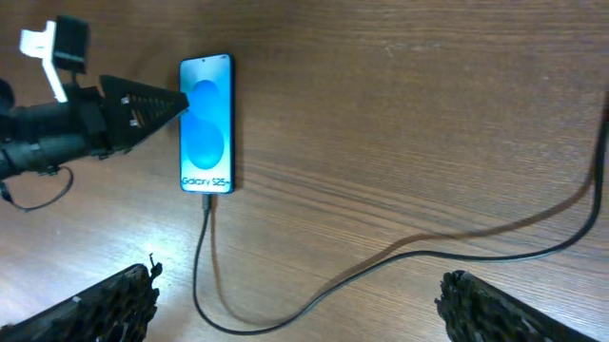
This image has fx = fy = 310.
Is the charger @ (318, 299) to the gripper's left or to its right? Tell me briefly.

The lateral correction needed for the charger @ (318, 299) is to the right.

Going 40 cm along the direction the fingers point: short of the charger @ (318, 299) still? True or false?

False

